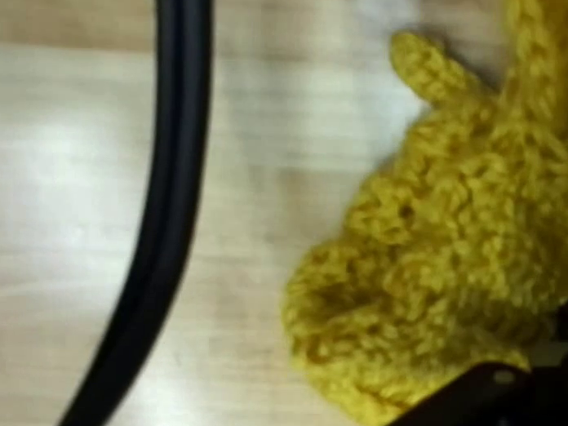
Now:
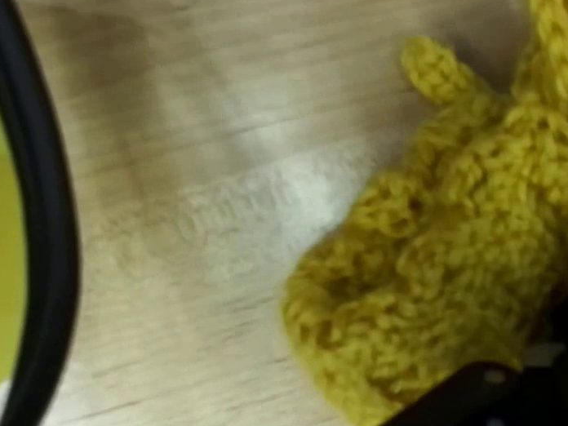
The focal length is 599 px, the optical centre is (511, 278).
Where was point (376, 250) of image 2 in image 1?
moved
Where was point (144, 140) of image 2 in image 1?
out of view
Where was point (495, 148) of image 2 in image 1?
moved
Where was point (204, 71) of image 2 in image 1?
out of view
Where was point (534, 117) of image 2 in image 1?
moved
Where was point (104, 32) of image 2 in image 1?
out of view
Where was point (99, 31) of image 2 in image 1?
out of view
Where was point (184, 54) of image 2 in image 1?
out of view
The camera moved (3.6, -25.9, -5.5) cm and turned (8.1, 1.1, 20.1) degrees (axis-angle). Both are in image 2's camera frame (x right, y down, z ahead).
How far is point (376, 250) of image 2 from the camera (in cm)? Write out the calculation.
Same point in image 1: it moved, so can't triangulate
Estimated depth ~ 15.5 cm
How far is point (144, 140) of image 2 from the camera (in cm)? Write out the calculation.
Same point in image 1: out of view, so can't triangulate
Estimated depth ~ 15.4 cm
